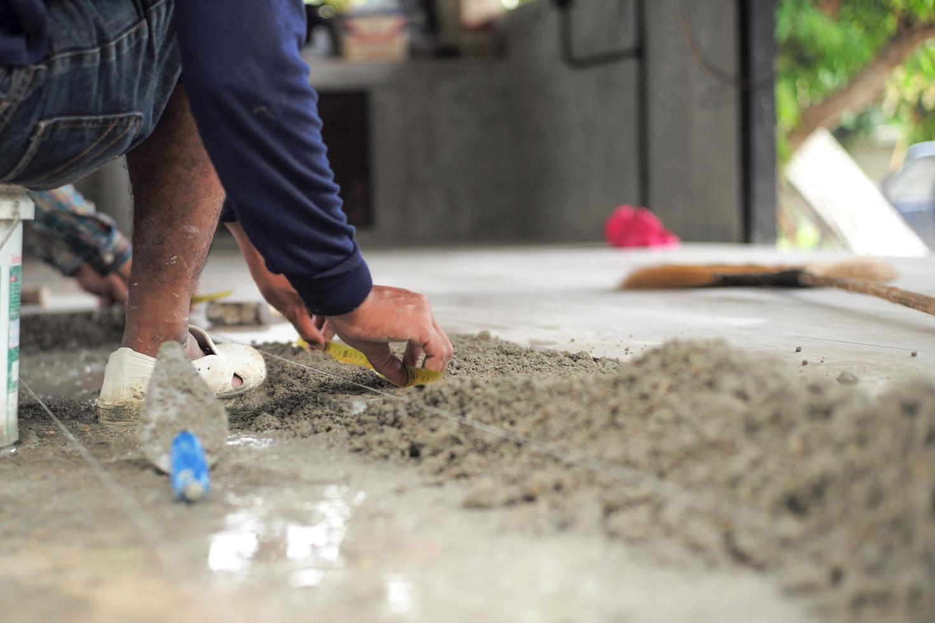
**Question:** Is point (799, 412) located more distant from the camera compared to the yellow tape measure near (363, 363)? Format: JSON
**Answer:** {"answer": false}

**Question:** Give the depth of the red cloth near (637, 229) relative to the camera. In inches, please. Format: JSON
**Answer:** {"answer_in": 194.1}

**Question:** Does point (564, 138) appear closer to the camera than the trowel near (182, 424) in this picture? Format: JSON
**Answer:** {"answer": false}

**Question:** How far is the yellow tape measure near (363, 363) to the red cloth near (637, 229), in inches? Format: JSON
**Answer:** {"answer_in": 122.1}

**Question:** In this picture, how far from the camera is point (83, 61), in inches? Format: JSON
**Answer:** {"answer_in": 60.0}

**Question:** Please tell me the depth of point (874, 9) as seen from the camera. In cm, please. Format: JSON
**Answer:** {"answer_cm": 585.8}

